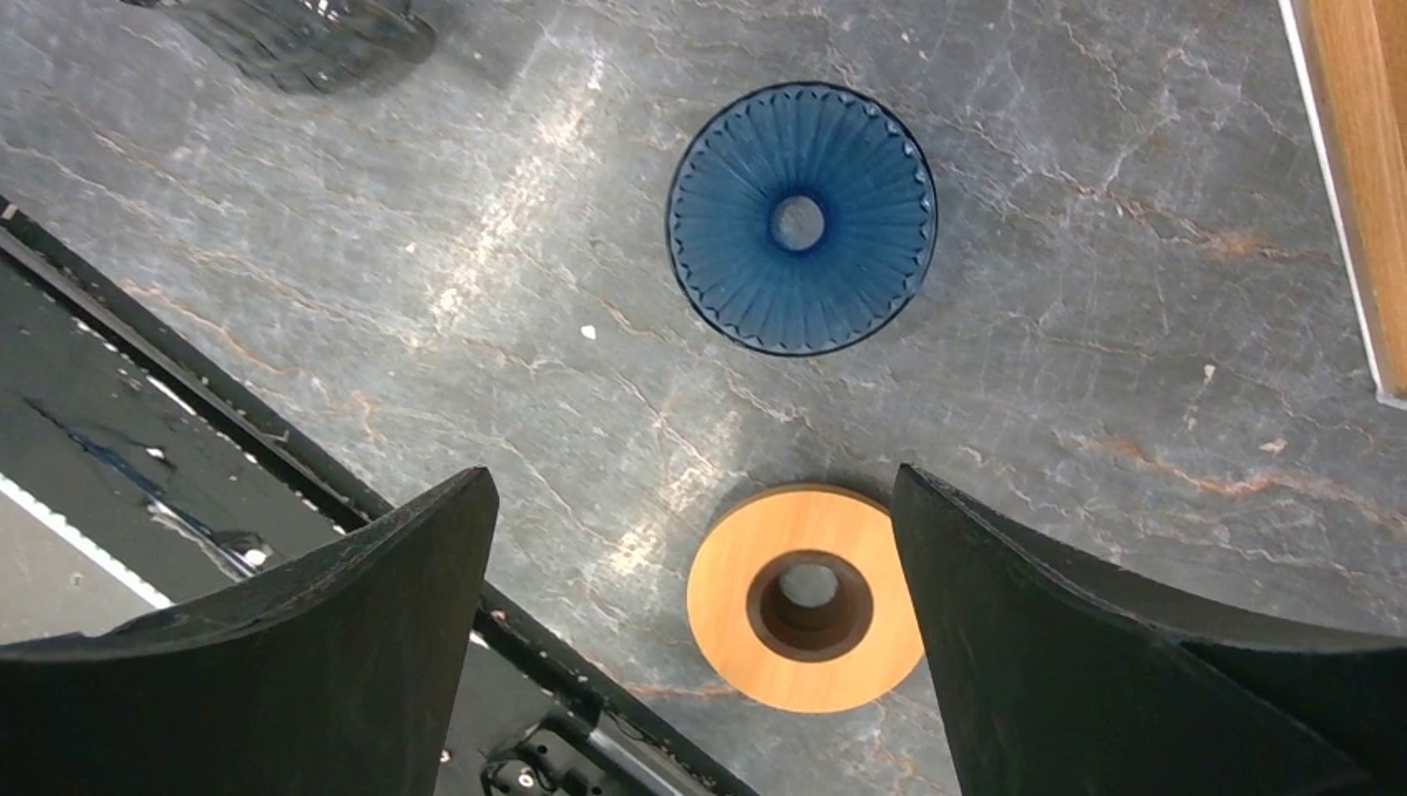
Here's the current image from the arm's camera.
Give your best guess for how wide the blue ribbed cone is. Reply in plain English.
My estimate is 9.4 cm.
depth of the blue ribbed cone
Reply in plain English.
Looks like 32.3 cm.
